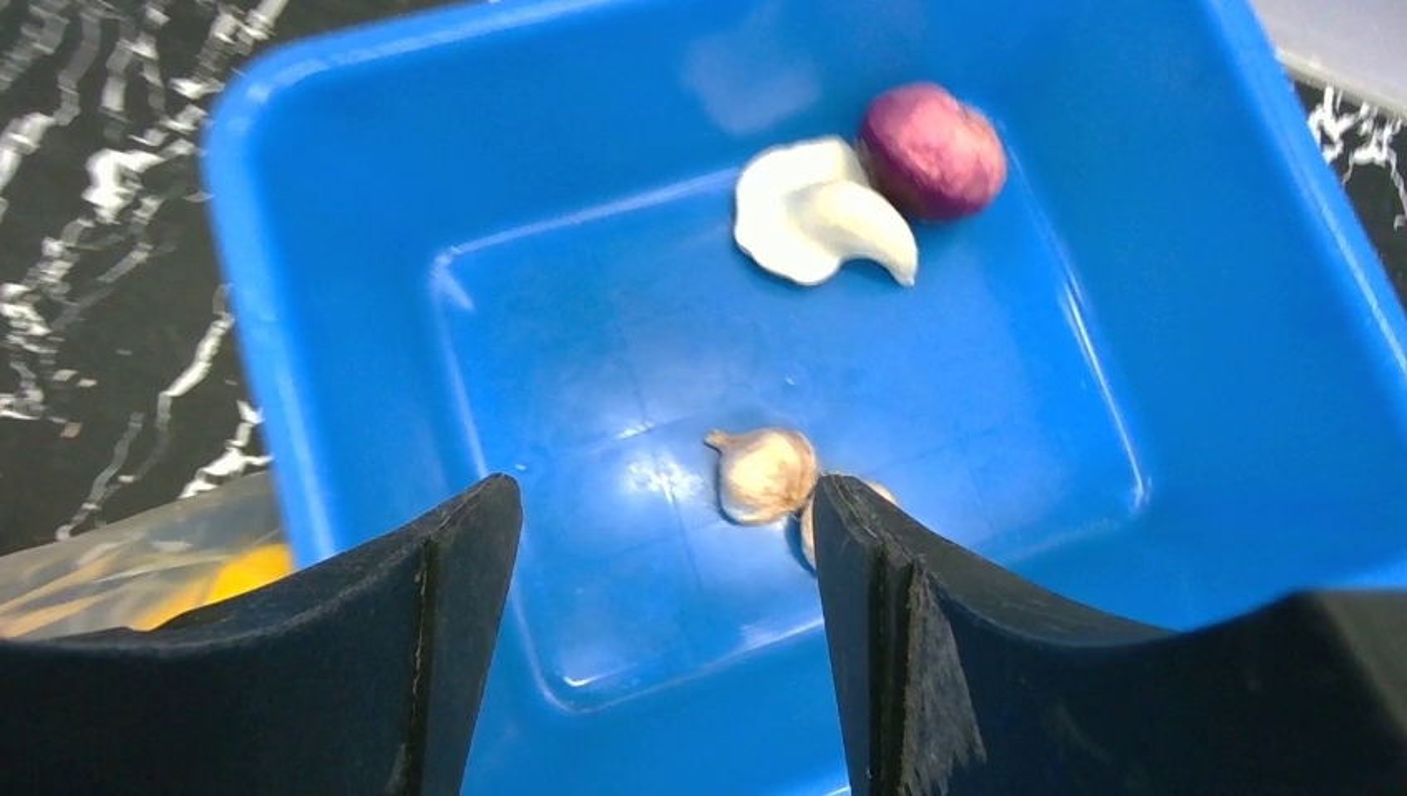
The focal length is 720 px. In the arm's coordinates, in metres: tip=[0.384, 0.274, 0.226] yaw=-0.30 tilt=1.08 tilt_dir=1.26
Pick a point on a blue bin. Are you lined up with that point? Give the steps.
Blue bin: pixel (1162, 314)
Going straight down, the gripper lands at: (671, 525)
Error right in the picture: about 0.231 m
Error up in the picture: about 0.095 m
Picture right, in the arm's axes = (cos(yaw), sin(yaw)) = (cos(-0.30), sin(-0.30)) = (0.955, -0.296)
Picture up, in the arm's axes = (-sin(yaw), cos(yaw)) = (0.296, 0.955)
Move = error right * picture right + error up * picture up = 0.231 * (0.955, -0.296) + 0.095 * (0.296, 0.955) = (0.249, 0.022) m
Target = tip + move = (0.384, 0.274) + (0.249, 0.022) = (0.633, 0.296) m
Length of the move = sqrt(0.249^2 + 0.022^2) = 0.250 m
Lined up (within 0.02 m)? 0.250 >= 0.02, so no
